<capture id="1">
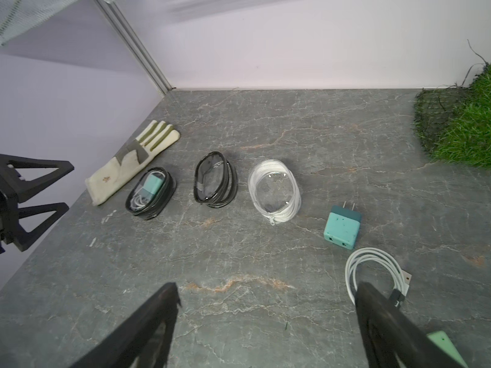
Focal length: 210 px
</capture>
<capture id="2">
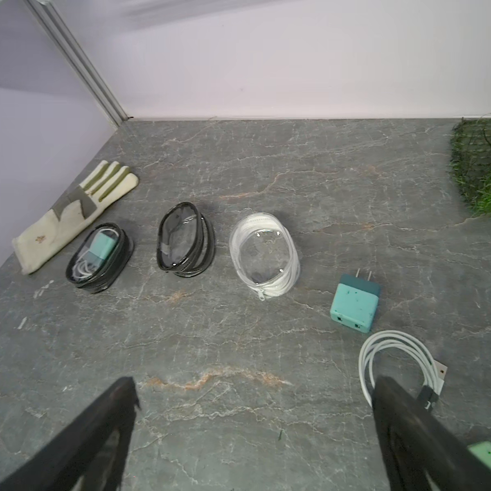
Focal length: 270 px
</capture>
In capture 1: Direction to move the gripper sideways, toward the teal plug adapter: right.
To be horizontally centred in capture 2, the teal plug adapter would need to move left.
